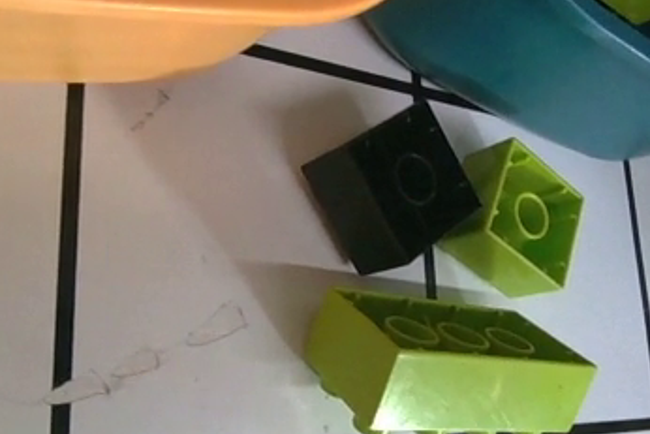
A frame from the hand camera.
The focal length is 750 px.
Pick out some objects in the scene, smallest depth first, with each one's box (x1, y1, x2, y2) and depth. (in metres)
1. black toy brick: [302, 103, 481, 274]; 0.177 m
2. green toy brick: [438, 139, 584, 297]; 0.208 m

